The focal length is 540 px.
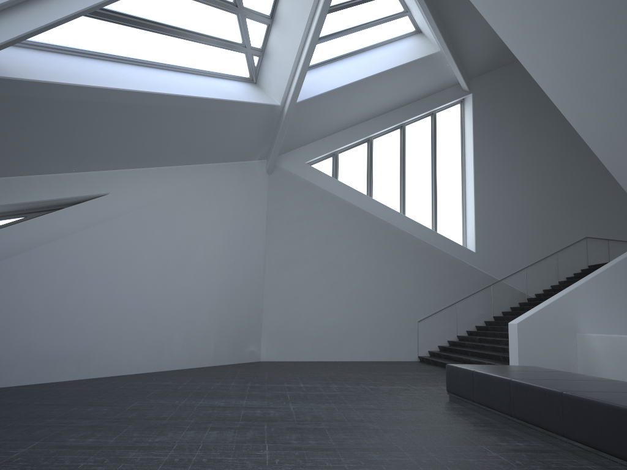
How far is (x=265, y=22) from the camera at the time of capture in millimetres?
13434

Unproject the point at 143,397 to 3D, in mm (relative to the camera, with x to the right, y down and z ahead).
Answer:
(-2537, 2428, 8108)

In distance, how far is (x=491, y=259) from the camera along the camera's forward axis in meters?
19.1

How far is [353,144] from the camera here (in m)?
18.3

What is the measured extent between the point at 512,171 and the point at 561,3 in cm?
1088

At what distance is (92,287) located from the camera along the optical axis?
10.5 meters

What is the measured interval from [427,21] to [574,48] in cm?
564

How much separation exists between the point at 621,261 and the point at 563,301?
2.42 meters

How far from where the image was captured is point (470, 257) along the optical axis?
61.7 ft

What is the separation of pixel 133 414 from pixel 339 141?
12.5 meters

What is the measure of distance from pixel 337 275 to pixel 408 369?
387 cm

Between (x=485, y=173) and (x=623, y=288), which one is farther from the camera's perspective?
(x=485, y=173)

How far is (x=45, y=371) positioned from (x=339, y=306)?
915 centimetres

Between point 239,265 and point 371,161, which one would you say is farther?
point 371,161

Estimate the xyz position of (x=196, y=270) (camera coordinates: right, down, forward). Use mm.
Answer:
(-2856, 877, 13293)

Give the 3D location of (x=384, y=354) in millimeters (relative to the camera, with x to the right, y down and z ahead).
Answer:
(2251, 3759, 17137)

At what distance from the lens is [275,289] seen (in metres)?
16.1

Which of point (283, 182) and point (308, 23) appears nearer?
point (308, 23)

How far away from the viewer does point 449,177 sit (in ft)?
64.7

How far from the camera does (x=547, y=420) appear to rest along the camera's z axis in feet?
18.6

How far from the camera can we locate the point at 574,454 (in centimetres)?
522

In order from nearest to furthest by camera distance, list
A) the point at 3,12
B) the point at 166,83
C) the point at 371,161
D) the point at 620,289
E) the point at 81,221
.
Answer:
the point at 3,12
the point at 81,221
the point at 166,83
the point at 620,289
the point at 371,161

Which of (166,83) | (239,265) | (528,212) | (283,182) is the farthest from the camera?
(528,212)
